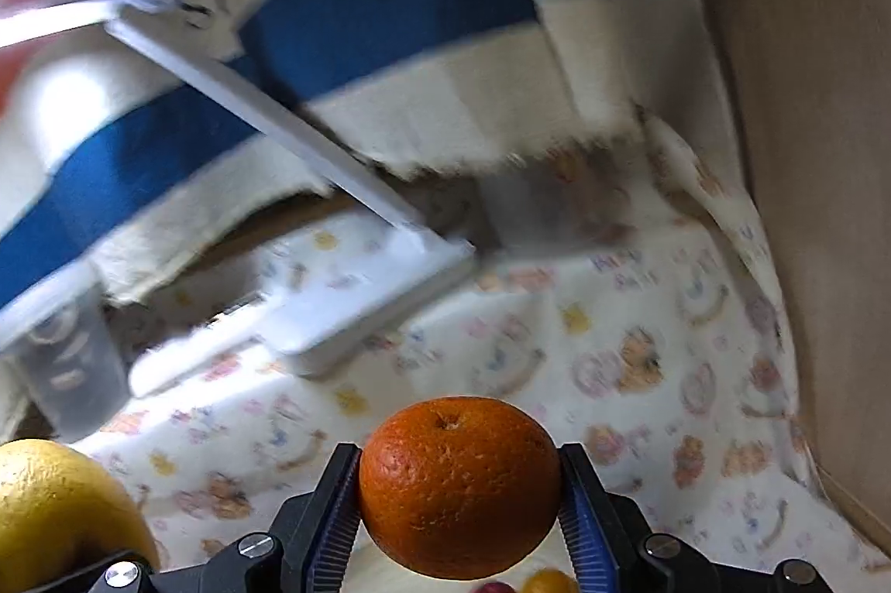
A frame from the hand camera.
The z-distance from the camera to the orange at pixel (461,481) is 9.3 centimetres.
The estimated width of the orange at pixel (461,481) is 4.5 centimetres.
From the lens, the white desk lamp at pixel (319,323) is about 23.9 centimetres away.
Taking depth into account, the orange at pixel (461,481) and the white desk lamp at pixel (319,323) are 16.7 centimetres apart.
